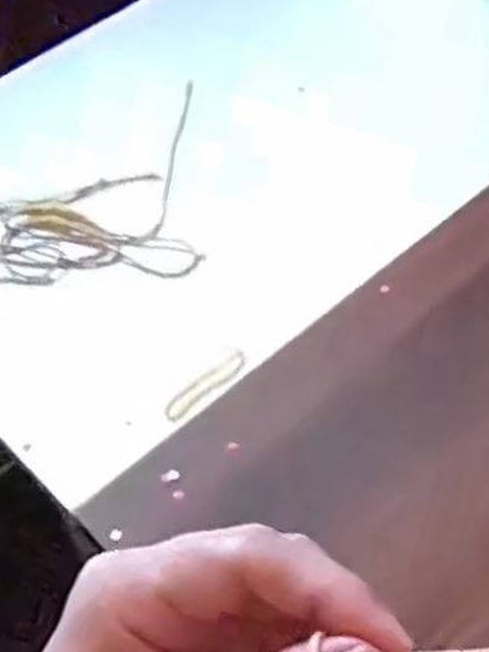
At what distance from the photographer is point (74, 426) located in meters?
0.45

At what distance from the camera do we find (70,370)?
0.47 meters

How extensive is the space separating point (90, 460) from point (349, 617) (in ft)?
0.85

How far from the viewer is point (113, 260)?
51.6cm

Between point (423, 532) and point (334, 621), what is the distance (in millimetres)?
226

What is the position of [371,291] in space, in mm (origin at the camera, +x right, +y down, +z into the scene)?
(71, -18, 499)

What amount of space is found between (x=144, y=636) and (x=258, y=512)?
0.22 meters

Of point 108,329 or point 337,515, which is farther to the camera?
point 108,329

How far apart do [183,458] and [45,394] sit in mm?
81

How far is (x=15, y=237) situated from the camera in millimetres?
531

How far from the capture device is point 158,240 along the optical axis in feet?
1.75

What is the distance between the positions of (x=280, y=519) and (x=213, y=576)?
8.59 inches

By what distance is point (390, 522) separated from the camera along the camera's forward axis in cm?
41.7

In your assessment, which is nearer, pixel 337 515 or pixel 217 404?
pixel 337 515

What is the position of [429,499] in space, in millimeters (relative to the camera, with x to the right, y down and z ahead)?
(90, 85, 425)

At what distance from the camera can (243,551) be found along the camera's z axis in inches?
8.15

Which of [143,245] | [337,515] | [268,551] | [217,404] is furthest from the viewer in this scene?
[143,245]

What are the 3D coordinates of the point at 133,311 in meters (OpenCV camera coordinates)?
(-0.060, -0.007, 0.491)

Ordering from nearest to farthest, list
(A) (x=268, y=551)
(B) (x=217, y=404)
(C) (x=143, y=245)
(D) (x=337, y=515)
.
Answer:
1. (A) (x=268, y=551)
2. (D) (x=337, y=515)
3. (B) (x=217, y=404)
4. (C) (x=143, y=245)

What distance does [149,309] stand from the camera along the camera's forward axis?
492mm

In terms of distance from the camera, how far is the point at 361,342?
47.8cm

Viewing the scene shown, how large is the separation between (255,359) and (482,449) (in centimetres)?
12.6

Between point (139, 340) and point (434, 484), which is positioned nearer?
point (434, 484)
